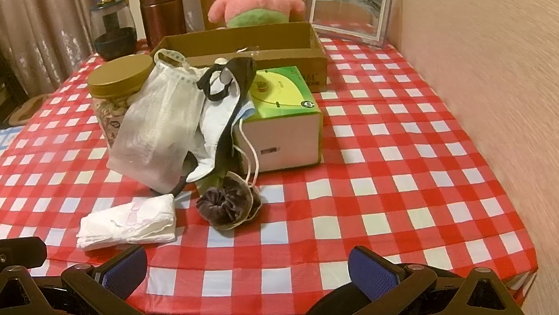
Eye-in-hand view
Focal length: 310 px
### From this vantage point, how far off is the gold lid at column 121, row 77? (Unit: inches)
about 13.2 inches

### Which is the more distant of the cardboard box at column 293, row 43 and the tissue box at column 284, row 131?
the cardboard box

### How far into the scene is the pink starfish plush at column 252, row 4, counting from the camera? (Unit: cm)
about 65.1 centimeters

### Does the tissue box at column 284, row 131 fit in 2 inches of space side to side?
no

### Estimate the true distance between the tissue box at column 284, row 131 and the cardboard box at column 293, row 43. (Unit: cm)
about 40.7 centimeters

